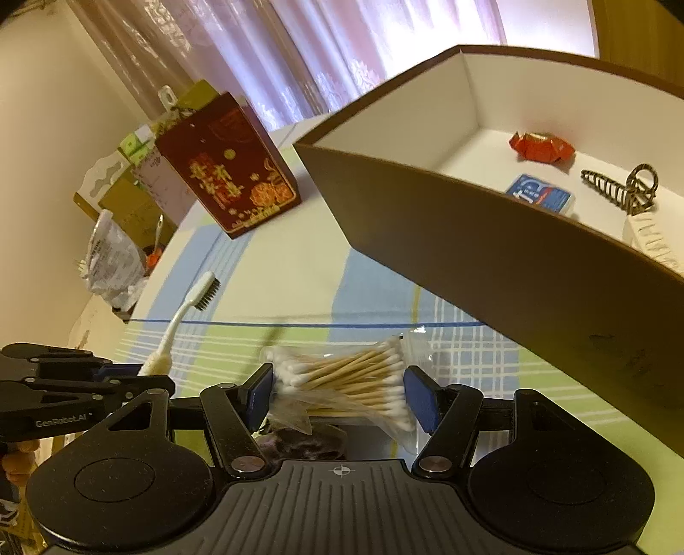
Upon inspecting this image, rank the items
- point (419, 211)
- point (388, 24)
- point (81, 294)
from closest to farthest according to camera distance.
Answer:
point (419, 211), point (388, 24), point (81, 294)

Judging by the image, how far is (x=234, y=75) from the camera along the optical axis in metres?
1.167

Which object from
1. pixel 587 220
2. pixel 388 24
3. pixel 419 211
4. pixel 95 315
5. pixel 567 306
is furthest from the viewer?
pixel 95 315

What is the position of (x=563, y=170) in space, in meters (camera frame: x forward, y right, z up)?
(0.246, 0.222, 0.126)

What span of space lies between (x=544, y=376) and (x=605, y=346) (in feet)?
0.202

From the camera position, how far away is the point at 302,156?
0.718 ft

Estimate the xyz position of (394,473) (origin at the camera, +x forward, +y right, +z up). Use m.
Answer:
(0.056, 0.011, -0.035)

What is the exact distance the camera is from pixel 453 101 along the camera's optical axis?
0.291 meters

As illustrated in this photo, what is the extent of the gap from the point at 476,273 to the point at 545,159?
20.2 cm

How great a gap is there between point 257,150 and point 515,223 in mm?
289

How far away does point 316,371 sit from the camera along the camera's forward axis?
134mm

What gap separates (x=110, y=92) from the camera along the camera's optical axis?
120.4 centimetres

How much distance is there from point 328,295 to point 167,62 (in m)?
1.710

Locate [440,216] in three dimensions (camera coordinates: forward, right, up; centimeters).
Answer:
(15.2, 5.0, 4.0)

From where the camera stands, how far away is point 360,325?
0.250m

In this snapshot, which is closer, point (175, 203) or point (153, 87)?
point (175, 203)

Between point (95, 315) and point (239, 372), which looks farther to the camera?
point (95, 315)

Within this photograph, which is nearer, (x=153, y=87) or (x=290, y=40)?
(x=290, y=40)

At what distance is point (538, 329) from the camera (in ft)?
0.505

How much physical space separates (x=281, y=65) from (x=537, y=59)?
1266 millimetres

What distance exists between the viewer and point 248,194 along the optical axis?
35.2cm

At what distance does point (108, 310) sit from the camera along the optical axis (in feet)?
3.591

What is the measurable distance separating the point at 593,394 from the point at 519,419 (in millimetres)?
136
